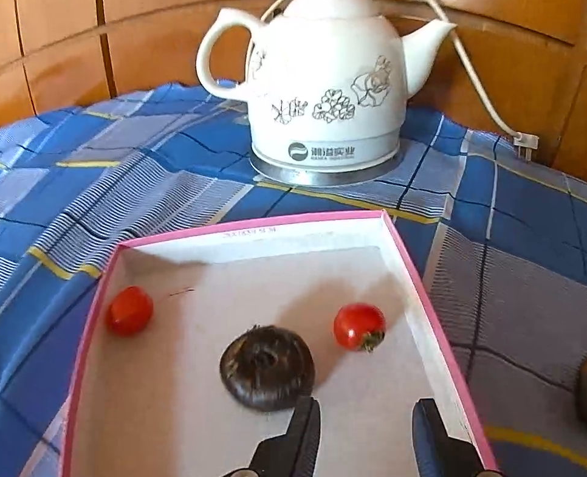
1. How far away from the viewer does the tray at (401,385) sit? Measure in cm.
17.4
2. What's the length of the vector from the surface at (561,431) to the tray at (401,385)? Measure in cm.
9.6
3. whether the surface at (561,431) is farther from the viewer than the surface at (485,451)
yes
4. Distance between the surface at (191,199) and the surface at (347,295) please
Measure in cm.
17.8
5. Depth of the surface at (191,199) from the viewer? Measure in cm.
32.9
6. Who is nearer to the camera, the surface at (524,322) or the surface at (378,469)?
surface at (378,469)
